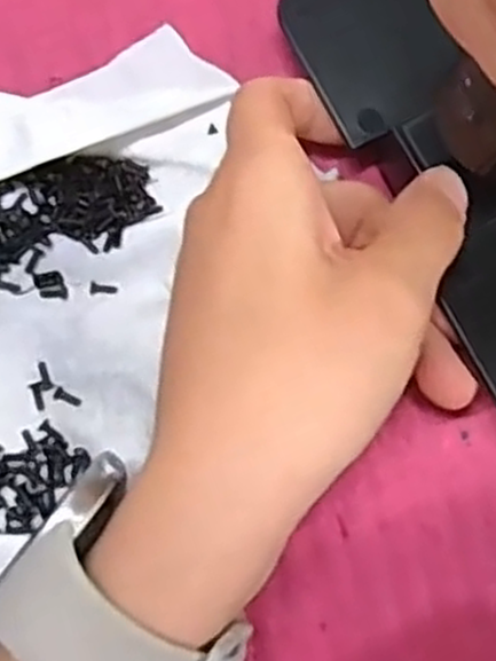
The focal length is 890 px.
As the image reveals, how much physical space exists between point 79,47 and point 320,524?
0.166 metres

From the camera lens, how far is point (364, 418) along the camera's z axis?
204mm

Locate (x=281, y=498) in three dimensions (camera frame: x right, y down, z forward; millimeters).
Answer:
(7, 34, 200)

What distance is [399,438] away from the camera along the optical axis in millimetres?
269

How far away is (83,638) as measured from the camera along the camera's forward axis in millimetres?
200

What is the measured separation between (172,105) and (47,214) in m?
0.051

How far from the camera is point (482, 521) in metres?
0.266

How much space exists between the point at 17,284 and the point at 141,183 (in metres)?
0.047

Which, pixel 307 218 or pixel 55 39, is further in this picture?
pixel 55 39

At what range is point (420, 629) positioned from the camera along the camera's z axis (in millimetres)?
263

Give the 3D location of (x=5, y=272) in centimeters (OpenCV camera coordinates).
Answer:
(-7.2, -1.9, 27.4)

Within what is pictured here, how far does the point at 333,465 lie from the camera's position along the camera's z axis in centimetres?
20.3

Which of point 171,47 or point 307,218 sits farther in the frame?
point 171,47

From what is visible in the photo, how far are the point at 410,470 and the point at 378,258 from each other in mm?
82

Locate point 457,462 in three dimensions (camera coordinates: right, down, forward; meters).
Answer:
(0.061, 0.037, 0.268)

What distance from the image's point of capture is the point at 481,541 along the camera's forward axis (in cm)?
26.5

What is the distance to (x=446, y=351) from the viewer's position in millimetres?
250

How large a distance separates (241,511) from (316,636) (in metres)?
0.078

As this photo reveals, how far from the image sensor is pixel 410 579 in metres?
0.264

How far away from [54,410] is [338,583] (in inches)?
3.67
